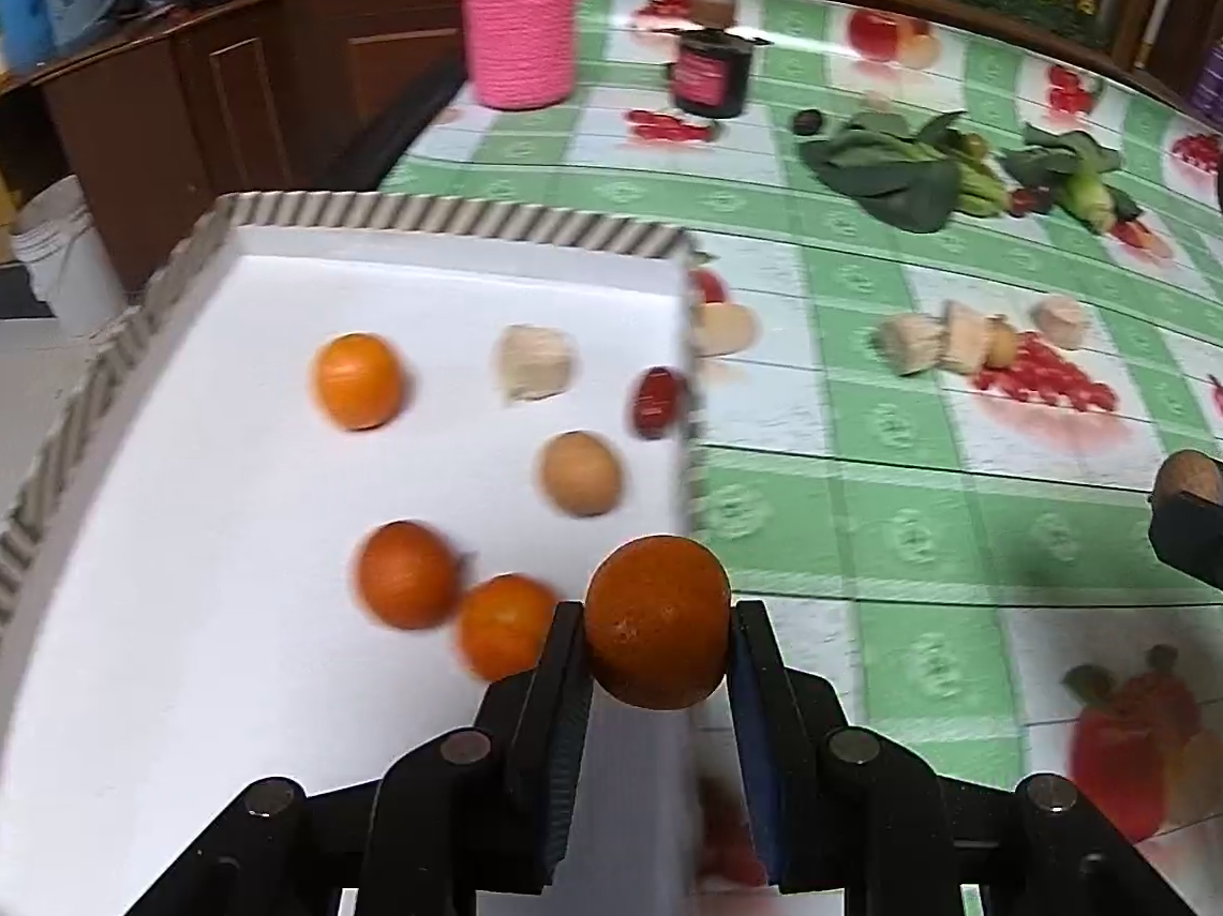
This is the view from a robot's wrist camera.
### Suppose the dark jar at (710,74) was accidentally set down in the pink knitted jar at (519,26)'s spot. To return it, should it go right or left in this view?
[A] left [B] right
B

### A vertical line sweeps across the photo from right to left. Which does it reach last, the dark jar at (710,74) or the pink knitted jar at (519,26)?
[A] the dark jar [B] the pink knitted jar
B

### Should a rope on the tray at (167,640) be pulled leftwards to centre it in the frame?
[A] no [B] yes
A

### If a hand at the photo's centre retreats from the tray at (167,640), does it go right or left?
[A] left [B] right
B

